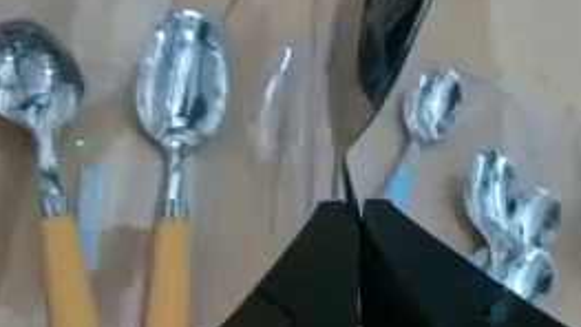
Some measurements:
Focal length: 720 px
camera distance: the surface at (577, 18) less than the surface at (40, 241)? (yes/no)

no

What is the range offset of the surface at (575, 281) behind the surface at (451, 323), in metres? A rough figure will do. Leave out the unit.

0.29

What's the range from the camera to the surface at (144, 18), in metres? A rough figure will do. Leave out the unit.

0.34

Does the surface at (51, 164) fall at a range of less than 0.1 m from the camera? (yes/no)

no

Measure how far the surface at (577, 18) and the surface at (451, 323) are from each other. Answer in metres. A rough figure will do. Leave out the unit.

0.43

